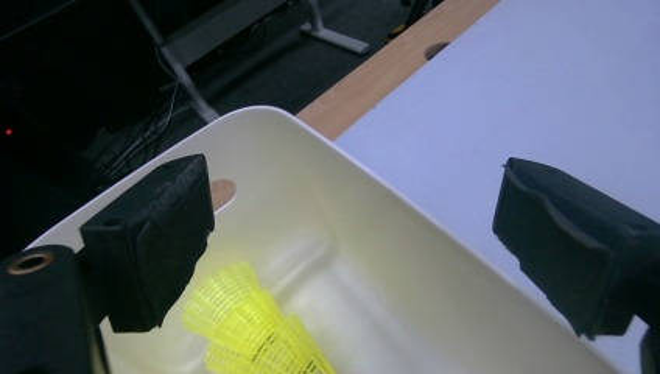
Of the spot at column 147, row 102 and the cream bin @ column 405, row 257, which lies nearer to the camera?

The cream bin @ column 405, row 257.

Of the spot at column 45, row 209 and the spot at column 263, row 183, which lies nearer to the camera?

The spot at column 263, row 183.

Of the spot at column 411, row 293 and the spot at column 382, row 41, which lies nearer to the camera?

The spot at column 411, row 293.

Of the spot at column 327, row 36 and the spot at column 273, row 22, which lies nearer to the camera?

The spot at column 327, row 36.

